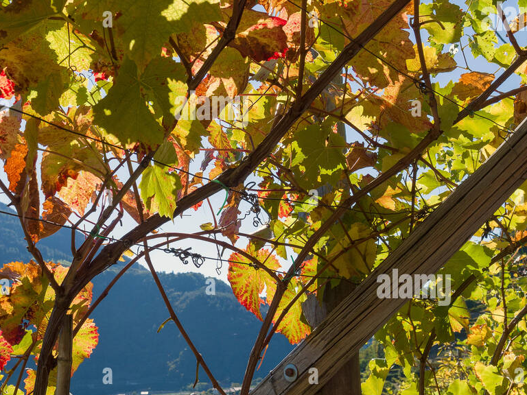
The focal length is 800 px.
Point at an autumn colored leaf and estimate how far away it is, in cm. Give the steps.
Position in the image: (251, 280)
Edges: (250, 252), (255, 316)
Span in the image = √((255 - 250)² + (316 - 252)²) = 64 px
Real span ≈ 11.7 cm
Distance from the camera = focal length · real span / span in the image = 800 · 11.7 / 64 = 146.2 cm
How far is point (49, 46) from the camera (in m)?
0.96
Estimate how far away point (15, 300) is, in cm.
127.4
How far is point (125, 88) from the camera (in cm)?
83.5
